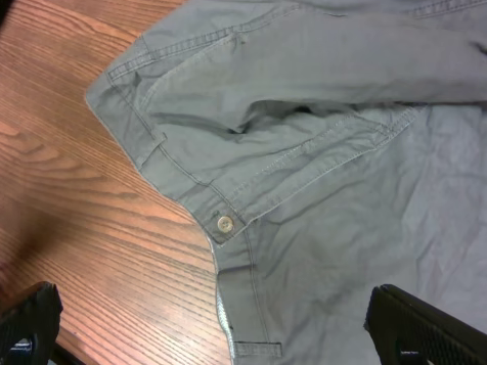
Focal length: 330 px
Tell me how far the end effector's fingertips are from the grey garment at column 329, row 119. (Unit: meters) ~0.258 m
fingertips to the button at column 224, row 223 under 0.1 m? Yes or no? no
